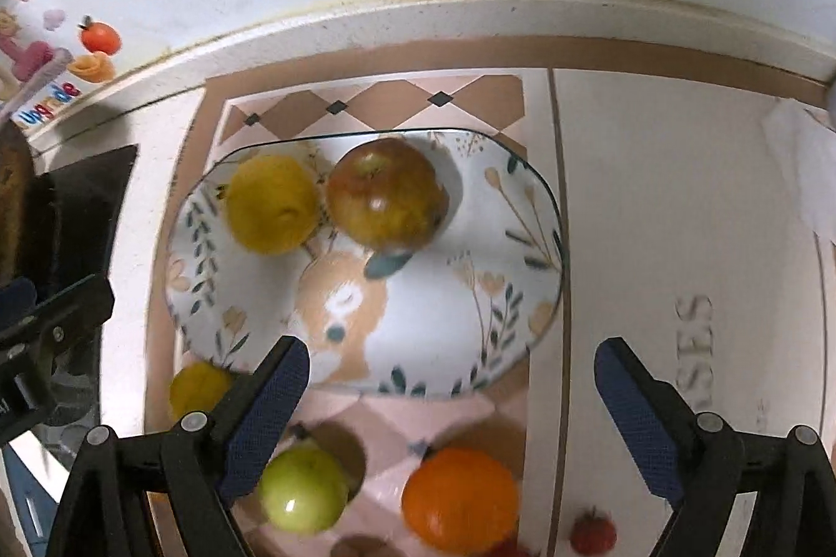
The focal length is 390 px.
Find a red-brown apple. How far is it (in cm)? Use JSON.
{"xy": [389, 193], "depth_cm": 18.6}
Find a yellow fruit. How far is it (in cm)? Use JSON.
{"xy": [273, 205], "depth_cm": 19.7}
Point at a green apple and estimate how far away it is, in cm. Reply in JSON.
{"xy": [303, 489], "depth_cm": 16.5}
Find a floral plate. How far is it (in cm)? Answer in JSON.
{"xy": [503, 242], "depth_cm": 22.6}
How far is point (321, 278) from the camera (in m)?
0.236
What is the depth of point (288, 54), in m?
0.295
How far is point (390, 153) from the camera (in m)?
0.191
